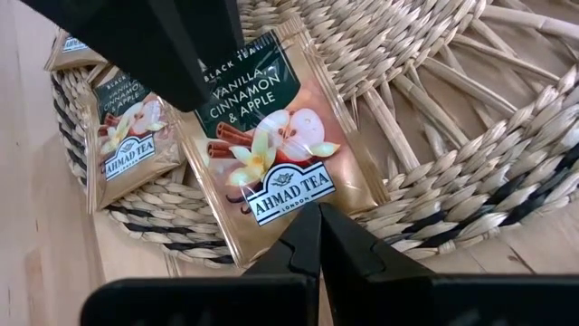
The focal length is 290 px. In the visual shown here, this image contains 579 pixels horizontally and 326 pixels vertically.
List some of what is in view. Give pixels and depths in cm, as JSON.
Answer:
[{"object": "sachet", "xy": [280, 149], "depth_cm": 11.0}]

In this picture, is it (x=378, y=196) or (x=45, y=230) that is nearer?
(x=378, y=196)

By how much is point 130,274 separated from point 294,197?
3.50 inches

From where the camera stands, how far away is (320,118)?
0.110 metres

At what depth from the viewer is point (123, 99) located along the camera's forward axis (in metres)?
0.152

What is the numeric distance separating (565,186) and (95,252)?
0.192 m

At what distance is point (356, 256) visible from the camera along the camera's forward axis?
66 millimetres

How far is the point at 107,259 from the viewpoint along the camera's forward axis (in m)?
0.141

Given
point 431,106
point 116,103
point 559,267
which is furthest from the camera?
point 116,103

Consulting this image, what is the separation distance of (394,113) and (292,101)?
1.53 inches

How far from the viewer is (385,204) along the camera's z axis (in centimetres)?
9.9

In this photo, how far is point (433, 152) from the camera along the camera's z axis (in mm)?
101

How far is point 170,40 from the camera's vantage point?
81 mm

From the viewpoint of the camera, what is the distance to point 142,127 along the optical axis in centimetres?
14.1

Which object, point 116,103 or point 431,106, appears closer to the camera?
point 431,106

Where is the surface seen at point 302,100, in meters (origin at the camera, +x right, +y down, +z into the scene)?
(0.003, -0.024, 0.113)

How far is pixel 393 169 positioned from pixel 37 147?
208 mm

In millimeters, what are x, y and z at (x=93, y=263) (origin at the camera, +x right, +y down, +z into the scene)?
(-99, 49, 143)
